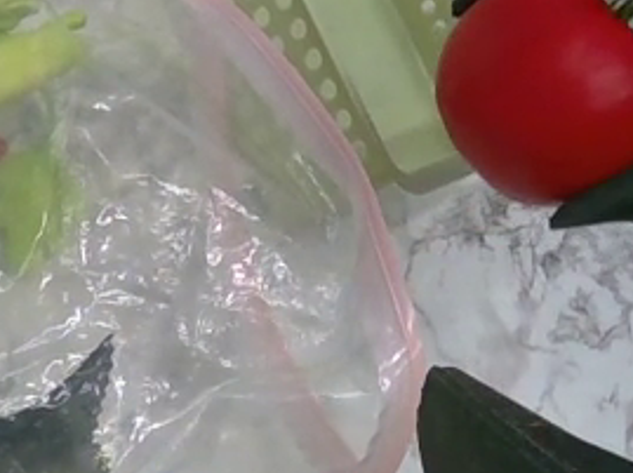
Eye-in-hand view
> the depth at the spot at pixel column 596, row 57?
29.5 cm
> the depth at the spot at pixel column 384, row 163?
39.9 cm
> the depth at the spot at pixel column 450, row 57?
32.1 cm
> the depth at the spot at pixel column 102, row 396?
25.9 cm
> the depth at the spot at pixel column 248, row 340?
27.9 cm
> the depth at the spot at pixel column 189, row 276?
28.2 cm
